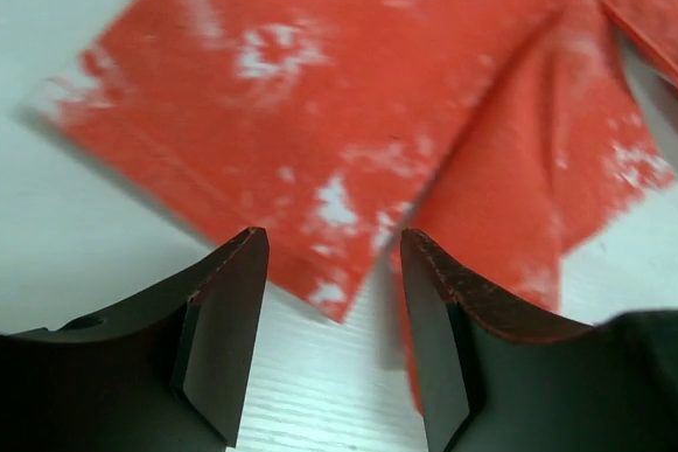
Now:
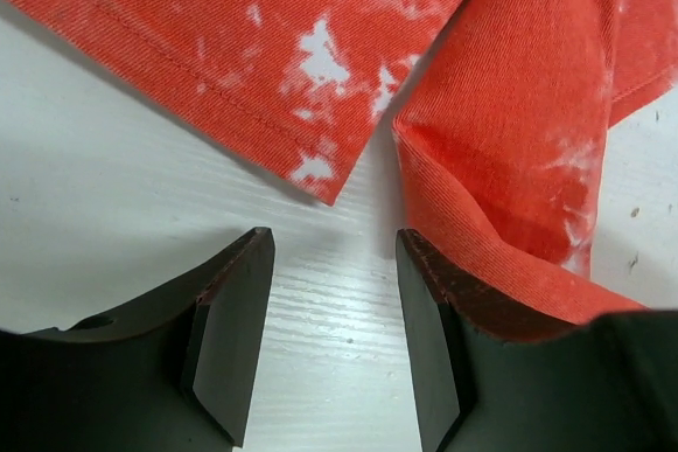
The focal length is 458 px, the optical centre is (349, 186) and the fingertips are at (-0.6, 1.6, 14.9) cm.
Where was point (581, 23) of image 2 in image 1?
[531, 181]
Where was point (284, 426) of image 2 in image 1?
out of view
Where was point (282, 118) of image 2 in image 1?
[304, 252]
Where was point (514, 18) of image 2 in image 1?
[479, 176]
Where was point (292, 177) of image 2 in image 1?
[311, 300]
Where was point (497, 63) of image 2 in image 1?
[469, 210]
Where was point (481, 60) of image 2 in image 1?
[457, 207]
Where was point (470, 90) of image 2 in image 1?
[451, 231]
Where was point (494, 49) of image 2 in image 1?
[466, 199]
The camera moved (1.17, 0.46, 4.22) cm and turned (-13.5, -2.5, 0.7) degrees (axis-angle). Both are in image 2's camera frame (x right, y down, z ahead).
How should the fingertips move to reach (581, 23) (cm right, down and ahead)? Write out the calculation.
Same point in image 1: (531, 181)
Lens distortion: small
Corrected for the turn = (531, 181) rotated by (13.5, 2.5, -0.7) degrees = (560, 67)
Shift in y = 67 - 23 = 44 px
Pixels from centre = 67 - 186 = -119 px
Depth = (focal length * move down - pixels from centre * move ahead) / shift = (458 * 0.46 - (-119) * 4.22) / 44 = (210.68 - (-502.18)) / 44 = 712.86 / 44 = 16.2 cm
Right of the camera = (x - centre x) * depth / focal length = (581 - 349) * 16.2 / 458 = 8.2 cm
Down from the camera = (y - centre y) * depth / focal length = (23 - 186) * 16.2 / 458 = -5.8 cm
From the fingertips = (right, down, depth) - fingertips = (8.2, -5.8, 16.2) - (-0.6, 1.6, 14.9) = (8.8, -7.4, 1.3) cm
Between the fingers? no
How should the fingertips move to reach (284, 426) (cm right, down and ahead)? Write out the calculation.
Same point in image 1: out of view, so can't triangulate
Depth ≈ 17.6 cm
Right of the camera = (x - centre x) * depth / focal length = (284 - 349) * 17.6 / 458 = -2.5 cm
Down from the camera = (y - centre y) * depth / focal length = (426 - 186) * 17.6 / 458 = 9.2 cm
From the fingertips = (right, down, depth) - fingertips = (-2.5, 9.2, 17.6) - (-0.6, 1.6, 14.9) = (-1.9, 7.6, 2.7) cm
Between the fingers? no
